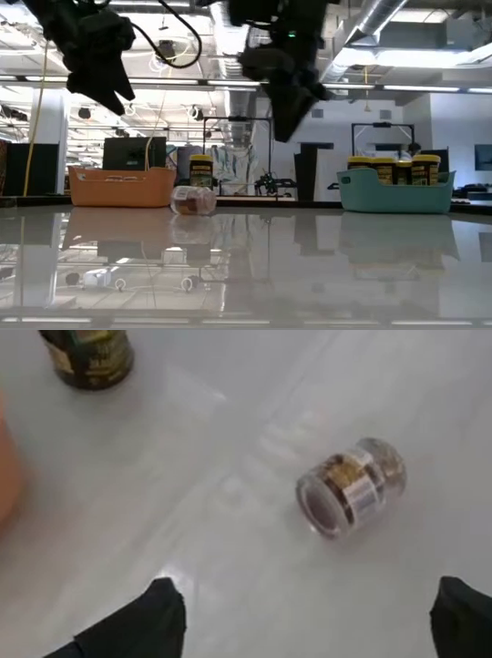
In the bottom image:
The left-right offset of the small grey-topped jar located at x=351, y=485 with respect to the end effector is 36 mm to the right.
